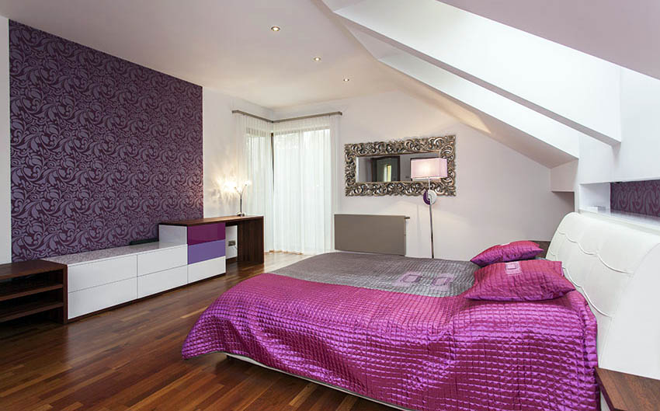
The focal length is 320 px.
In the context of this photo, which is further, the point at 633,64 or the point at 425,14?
the point at 425,14

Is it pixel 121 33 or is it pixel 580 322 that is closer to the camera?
pixel 580 322

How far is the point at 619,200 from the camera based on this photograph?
2316 millimetres

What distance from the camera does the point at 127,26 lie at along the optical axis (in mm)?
2988

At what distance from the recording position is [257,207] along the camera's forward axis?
576 centimetres

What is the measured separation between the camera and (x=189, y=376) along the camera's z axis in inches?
77.9

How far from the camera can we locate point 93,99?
138 inches

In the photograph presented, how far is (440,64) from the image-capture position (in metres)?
2.06

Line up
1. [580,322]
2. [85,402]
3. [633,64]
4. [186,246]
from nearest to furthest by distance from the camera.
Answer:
[633,64], [580,322], [85,402], [186,246]

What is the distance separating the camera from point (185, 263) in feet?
12.9

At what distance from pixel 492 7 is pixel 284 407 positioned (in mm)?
2029

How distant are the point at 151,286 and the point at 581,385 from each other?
3.75m

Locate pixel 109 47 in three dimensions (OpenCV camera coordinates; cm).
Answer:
(-239, -171, 345)

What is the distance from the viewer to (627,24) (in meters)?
0.87

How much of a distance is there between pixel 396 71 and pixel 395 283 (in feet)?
7.73

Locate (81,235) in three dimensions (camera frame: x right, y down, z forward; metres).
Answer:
(-2.68, 0.33, 3.43)

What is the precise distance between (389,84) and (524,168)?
2215 millimetres

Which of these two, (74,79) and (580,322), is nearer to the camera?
(580,322)

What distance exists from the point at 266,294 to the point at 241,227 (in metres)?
3.59

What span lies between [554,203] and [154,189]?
521 cm

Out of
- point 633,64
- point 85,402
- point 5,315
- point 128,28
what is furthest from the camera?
point 128,28

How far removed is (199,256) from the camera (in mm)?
4113

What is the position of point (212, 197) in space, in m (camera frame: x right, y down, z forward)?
(-1.85, -0.12, 4.98)
